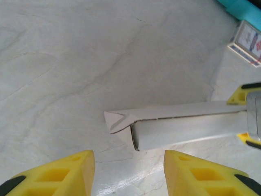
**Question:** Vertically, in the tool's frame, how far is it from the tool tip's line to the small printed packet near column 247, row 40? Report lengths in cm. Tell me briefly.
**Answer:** Target offset 3.7 centimetres up.

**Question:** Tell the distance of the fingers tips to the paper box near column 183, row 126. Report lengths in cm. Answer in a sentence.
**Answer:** The paper box near column 183, row 126 is 6.4 centimetres away.

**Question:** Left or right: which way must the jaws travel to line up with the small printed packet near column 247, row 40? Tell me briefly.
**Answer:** Confirmed: right.

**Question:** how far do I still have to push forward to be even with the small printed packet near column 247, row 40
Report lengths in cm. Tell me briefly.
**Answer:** Roughly 27.4 centimetres ahead of the tips.

